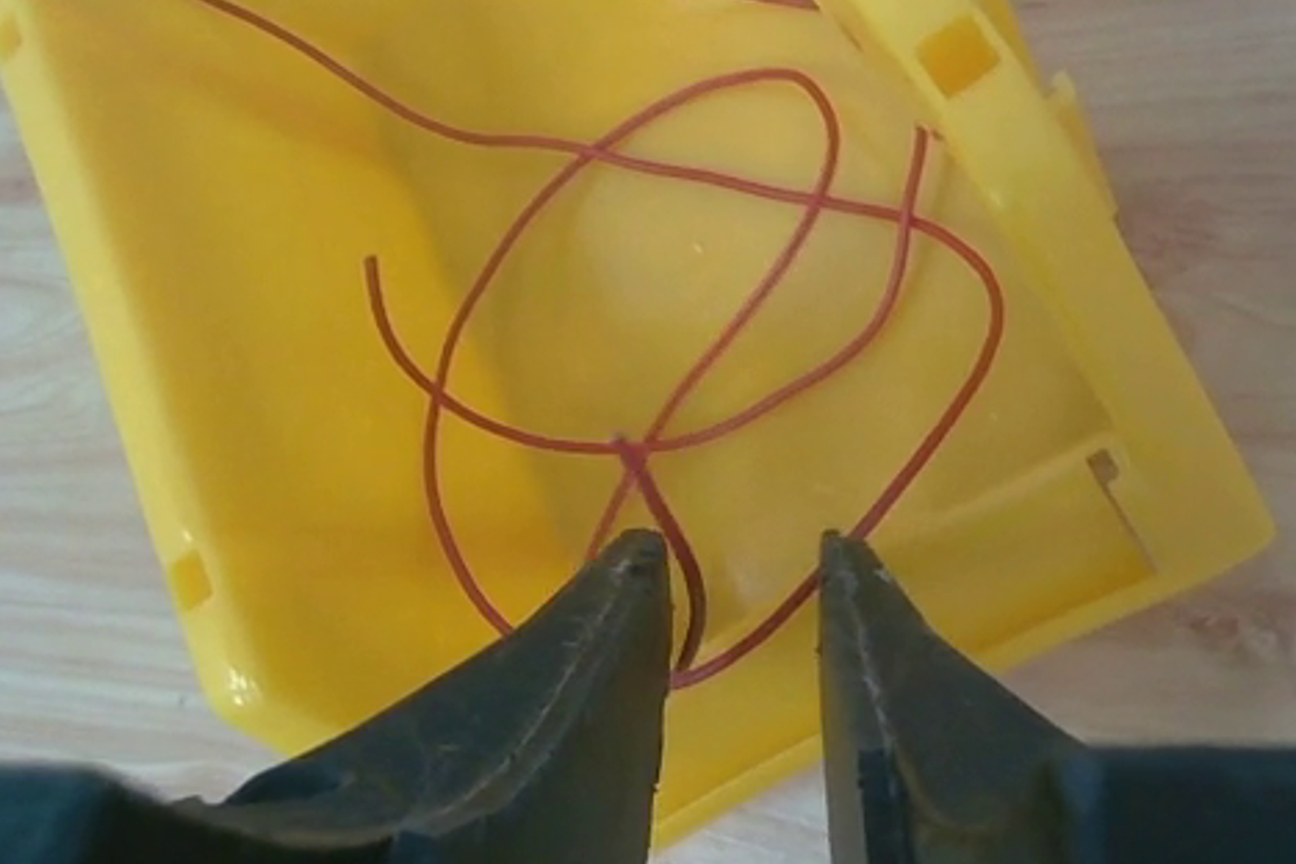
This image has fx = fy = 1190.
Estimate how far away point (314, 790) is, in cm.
7.1
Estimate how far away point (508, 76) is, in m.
0.232
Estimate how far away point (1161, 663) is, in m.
0.180
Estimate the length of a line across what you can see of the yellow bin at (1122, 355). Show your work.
True size: about 12.5 cm
Edges: (117, 416), (1009, 3)
Size in pixels = sqrt((1009 - 117)^2 + (416 - 3)^2) = 983 px
